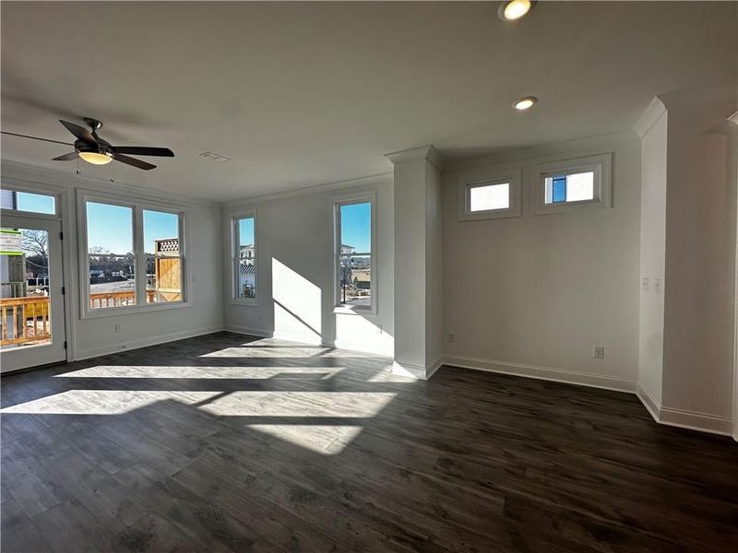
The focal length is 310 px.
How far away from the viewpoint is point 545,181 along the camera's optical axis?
3.68 m

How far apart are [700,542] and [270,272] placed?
19.3 feet

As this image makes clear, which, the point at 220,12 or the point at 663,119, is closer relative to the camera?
the point at 220,12

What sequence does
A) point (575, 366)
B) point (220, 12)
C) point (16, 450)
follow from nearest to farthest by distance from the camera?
1. point (220, 12)
2. point (16, 450)
3. point (575, 366)

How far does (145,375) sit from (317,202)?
355cm

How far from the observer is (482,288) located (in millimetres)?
4004

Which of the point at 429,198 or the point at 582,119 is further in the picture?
the point at 429,198

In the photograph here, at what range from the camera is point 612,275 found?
3.34 metres

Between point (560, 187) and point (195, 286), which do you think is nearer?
point (560, 187)

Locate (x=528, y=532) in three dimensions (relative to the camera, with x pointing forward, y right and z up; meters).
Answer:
(1.60, 0.83, -1.34)

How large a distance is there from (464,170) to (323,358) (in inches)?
131

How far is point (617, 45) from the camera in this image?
194 centimetres

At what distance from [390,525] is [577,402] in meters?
2.45

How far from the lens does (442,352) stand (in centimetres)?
427

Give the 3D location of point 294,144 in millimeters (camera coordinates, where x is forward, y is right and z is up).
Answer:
(3484, -844, 1504)

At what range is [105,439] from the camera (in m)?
2.47

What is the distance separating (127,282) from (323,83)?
16.6 feet

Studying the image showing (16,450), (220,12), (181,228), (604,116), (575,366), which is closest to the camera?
(220,12)

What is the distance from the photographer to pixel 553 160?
11.8 feet

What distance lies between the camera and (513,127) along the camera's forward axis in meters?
3.09

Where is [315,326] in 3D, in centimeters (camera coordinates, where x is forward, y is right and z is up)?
(546, -95, -90)

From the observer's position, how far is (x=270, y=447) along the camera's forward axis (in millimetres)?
2354

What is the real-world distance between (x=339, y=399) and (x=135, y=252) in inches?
181
